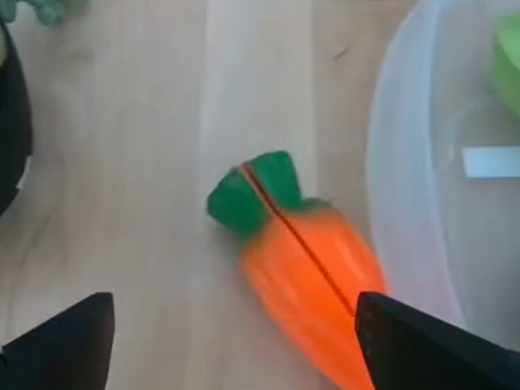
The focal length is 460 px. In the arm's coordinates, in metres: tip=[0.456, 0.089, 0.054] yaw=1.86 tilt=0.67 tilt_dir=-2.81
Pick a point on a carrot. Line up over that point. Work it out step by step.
Carrot: at (309, 296)
Going straight down, the gripper lands at: (233, 340)
Gap right in the picture ≈ 0.022 m
Gap up in the picture ≈ 0.009 m
Picture right, in the arm's axes = (cos(yaw), sin(yaw)) = (cos(1.86), sin(1.86)) = (-0.285, 0.958)
Picture up, in the arm's axes = (-sin(yaw), cos(yaw)) = (-0.958, -0.285)
Move = gap right × picture right + gap up × picture up = 0.022 × (-0.285, 0.958) + 0.009 × (-0.958, -0.285) = (-0.015, 0.019) m
New position = tip + move = (0.456, 0.089) + (-0.015, 0.019) = (0.441, 0.108) m
Length of the move = √((-0.015)² + 0.019²) = 0.024 m
Lined up before moving (within 0.02 m)? 0.024 ≥ 0.02, so no
